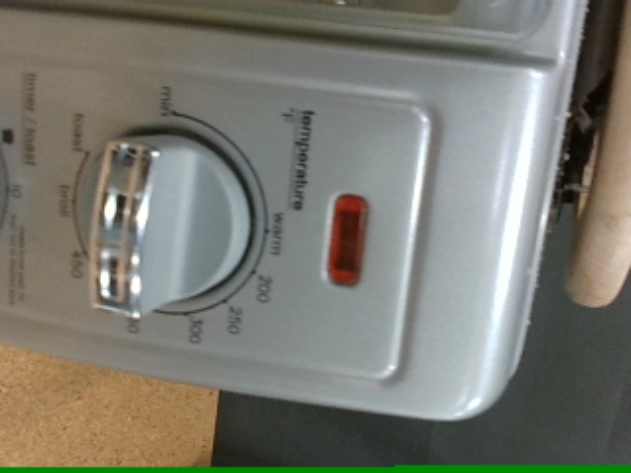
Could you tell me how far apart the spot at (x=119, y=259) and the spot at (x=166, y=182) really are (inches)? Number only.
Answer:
0.7
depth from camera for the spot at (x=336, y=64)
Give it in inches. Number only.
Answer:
4.8
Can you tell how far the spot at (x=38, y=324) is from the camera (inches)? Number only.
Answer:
5.6
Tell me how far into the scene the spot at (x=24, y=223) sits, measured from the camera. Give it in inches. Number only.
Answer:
5.4
